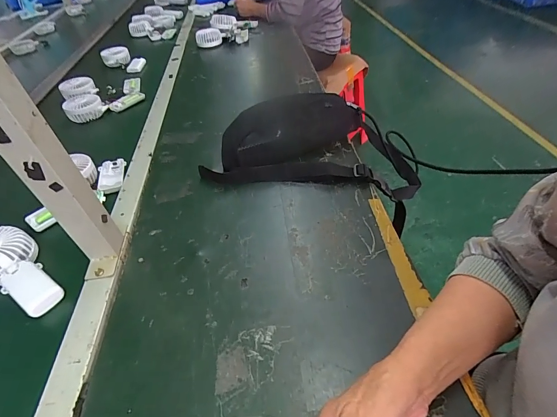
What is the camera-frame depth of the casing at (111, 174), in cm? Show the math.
Edge pixels: (109, 160), (109, 193)
Physical span across the view: about 6.5 cm
Span in pixels = 193 - 160 = 33 px
Focal length: about 320 px
Distance from the camera = focal length * physical span / span in pixels = 320 * 6.5 / 33 = 63.0 cm
